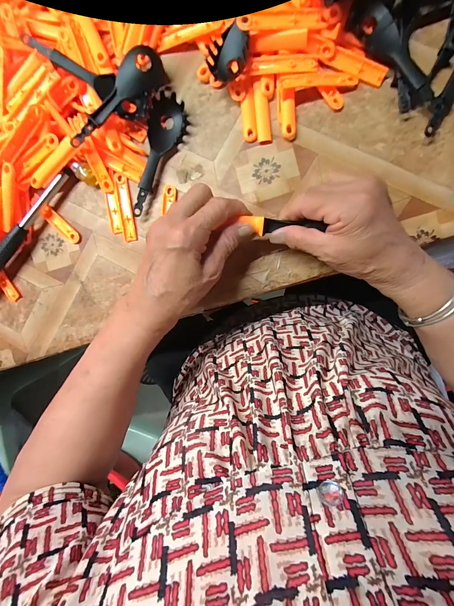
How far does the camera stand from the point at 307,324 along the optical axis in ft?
1.064

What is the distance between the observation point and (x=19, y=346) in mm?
346

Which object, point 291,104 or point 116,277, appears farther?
point 116,277

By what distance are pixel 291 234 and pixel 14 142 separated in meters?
0.307

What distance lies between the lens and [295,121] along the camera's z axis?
0.277m

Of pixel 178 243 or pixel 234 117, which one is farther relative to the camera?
pixel 234 117

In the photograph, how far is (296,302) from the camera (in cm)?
40.3

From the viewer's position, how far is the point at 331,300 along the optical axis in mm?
407

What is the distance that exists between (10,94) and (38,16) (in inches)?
3.86

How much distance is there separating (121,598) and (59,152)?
375mm

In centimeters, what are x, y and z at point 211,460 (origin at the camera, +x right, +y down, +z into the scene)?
(-1.0, 10.9, 19.0)

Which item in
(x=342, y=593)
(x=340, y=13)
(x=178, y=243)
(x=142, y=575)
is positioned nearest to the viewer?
(x=342, y=593)

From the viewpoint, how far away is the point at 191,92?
29.6 cm

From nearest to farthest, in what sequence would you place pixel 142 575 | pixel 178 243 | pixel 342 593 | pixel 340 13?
pixel 342 593 < pixel 142 575 < pixel 178 243 < pixel 340 13

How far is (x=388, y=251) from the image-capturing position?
0.222 m

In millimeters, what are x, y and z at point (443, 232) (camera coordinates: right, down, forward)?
(217, -71, 274)

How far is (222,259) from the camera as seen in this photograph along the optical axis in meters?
0.247

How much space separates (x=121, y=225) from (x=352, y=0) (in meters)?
0.305

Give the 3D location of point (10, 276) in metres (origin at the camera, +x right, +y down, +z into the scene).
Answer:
(-0.270, -0.034, 0.342)

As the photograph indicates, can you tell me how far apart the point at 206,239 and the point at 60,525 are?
0.253 m

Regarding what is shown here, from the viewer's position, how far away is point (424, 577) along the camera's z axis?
0.120 m

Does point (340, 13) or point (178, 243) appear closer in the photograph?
point (178, 243)

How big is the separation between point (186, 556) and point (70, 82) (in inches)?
16.51
